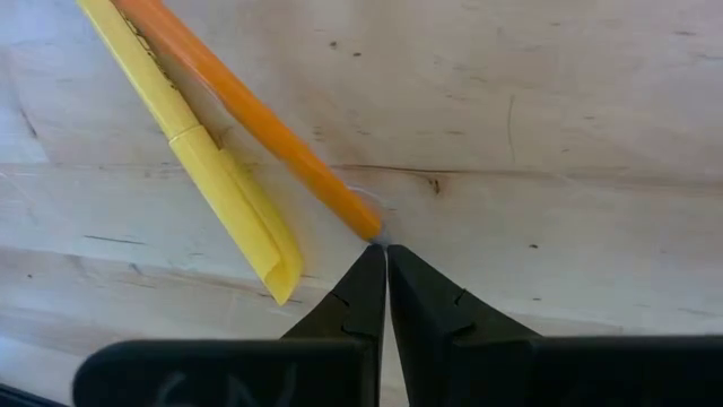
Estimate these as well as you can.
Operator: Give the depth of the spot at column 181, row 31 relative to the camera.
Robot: ~96 mm
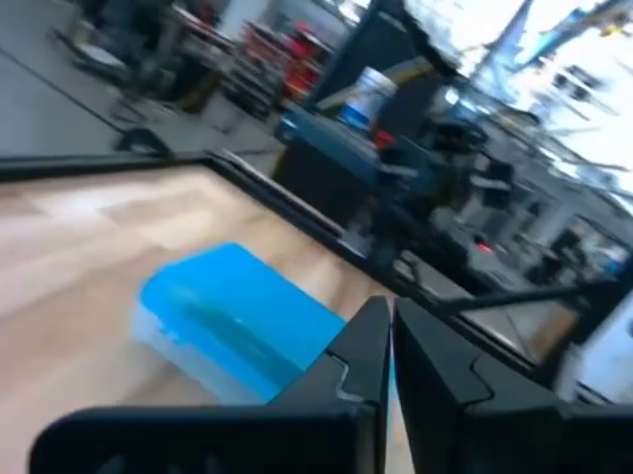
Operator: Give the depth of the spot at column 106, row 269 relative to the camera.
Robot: ~368 mm
